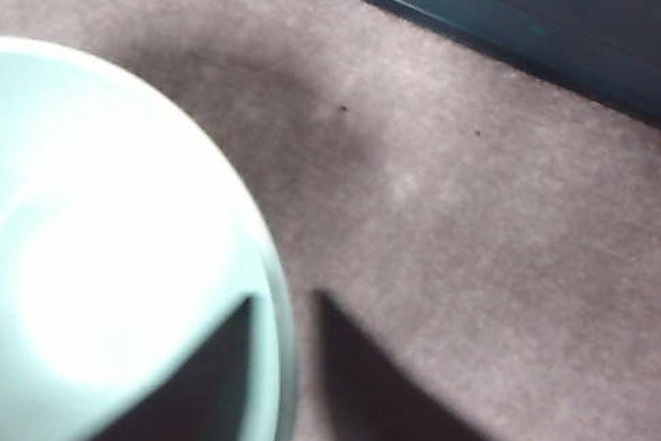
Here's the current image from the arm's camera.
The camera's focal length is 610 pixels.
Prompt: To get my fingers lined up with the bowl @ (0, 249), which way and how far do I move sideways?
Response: left by 76 millimeters

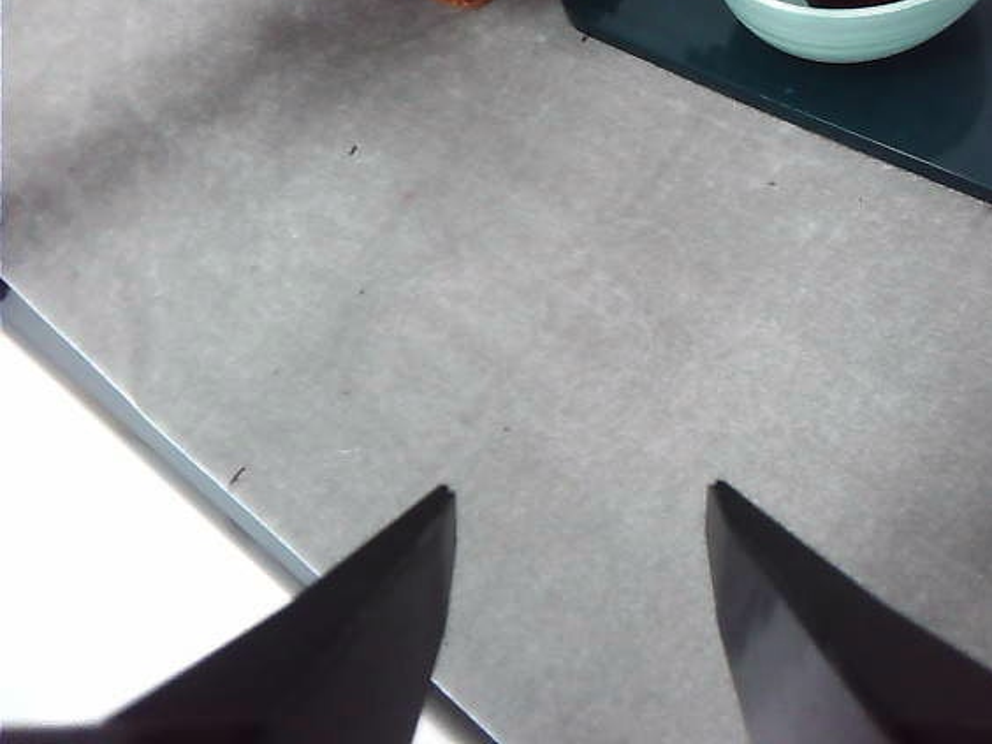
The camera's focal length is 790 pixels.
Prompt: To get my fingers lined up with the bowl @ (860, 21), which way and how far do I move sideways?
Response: right by 98 millimeters

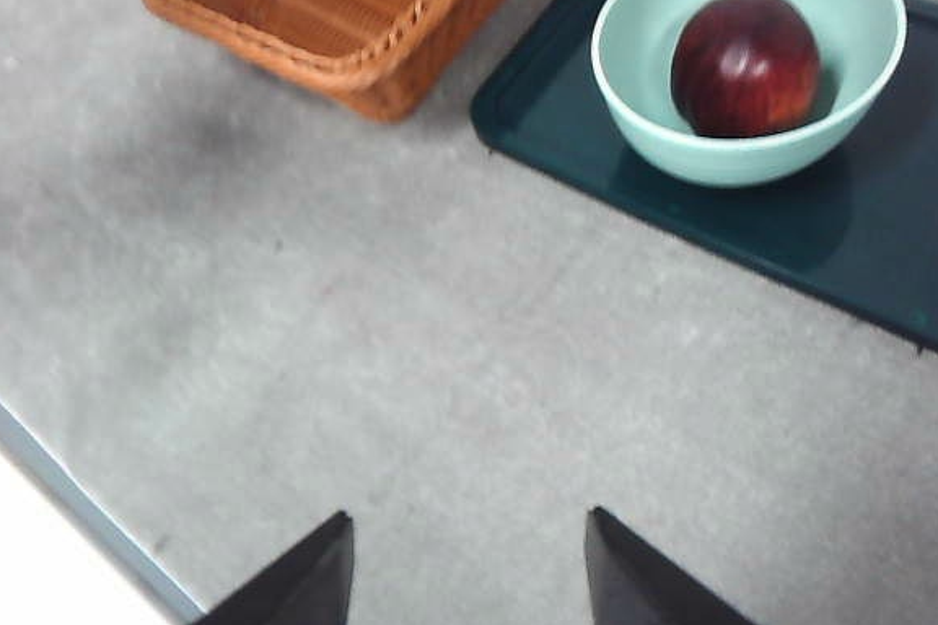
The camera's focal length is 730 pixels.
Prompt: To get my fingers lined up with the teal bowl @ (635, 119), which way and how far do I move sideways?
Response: right by 69 millimeters

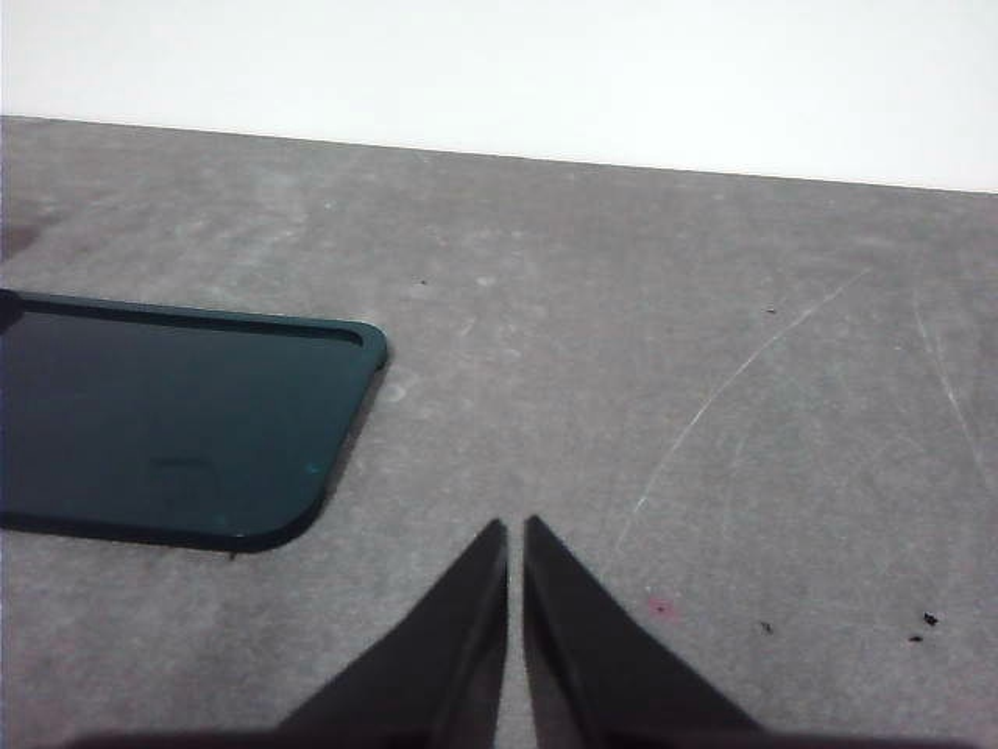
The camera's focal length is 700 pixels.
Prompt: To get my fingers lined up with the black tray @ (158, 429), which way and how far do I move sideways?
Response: left by 158 millimeters

